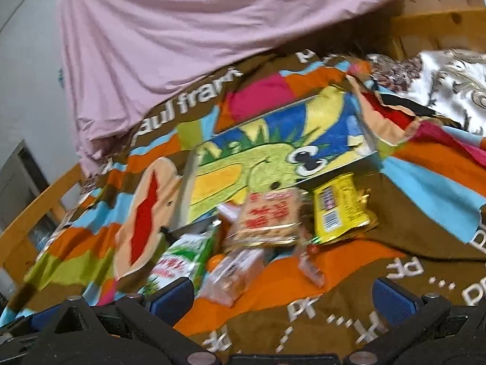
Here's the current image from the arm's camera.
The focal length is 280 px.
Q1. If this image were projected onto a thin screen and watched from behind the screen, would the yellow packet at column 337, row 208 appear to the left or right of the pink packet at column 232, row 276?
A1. Left

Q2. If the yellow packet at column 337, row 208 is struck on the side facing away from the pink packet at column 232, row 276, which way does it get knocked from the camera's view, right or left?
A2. Left

